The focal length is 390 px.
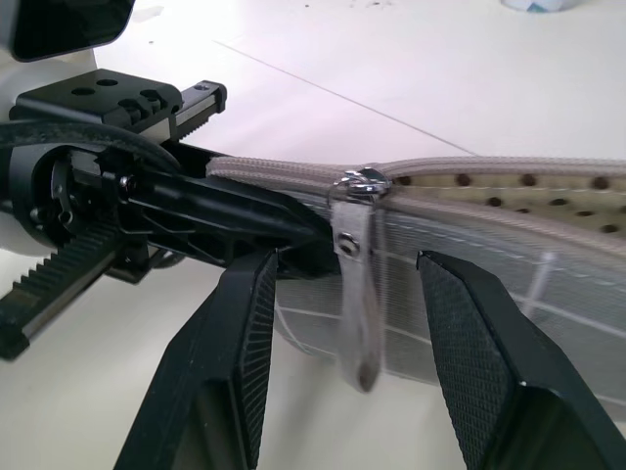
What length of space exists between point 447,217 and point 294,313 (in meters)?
0.067

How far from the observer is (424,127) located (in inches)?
12.62

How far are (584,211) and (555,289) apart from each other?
0.077ft

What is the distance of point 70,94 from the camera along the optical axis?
4.64 inches

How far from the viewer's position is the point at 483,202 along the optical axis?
106mm

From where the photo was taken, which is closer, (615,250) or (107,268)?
(615,250)

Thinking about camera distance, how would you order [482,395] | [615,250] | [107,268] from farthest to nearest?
[107,268] → [615,250] → [482,395]

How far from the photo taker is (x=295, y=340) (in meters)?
0.153

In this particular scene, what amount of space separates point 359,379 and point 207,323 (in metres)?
0.083

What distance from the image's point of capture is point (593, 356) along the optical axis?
0.106 meters

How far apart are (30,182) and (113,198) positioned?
0.96 inches

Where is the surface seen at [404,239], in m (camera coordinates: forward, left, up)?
(0.107, -0.027, -0.001)

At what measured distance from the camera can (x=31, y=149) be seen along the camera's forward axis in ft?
0.363

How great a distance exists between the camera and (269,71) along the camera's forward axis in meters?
0.409

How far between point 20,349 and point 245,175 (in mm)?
73

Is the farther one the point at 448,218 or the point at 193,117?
the point at 193,117

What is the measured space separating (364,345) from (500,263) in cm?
4.9

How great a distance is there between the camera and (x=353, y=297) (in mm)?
115

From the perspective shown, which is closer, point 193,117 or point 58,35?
point 58,35

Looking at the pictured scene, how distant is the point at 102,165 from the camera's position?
0.111 meters

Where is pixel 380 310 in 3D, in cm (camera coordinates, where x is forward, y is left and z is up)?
(12.3, -2.3, -2.4)

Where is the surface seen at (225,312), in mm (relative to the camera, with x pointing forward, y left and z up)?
(69, 15, -14)

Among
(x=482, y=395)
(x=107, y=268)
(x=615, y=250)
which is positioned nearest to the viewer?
(x=482, y=395)
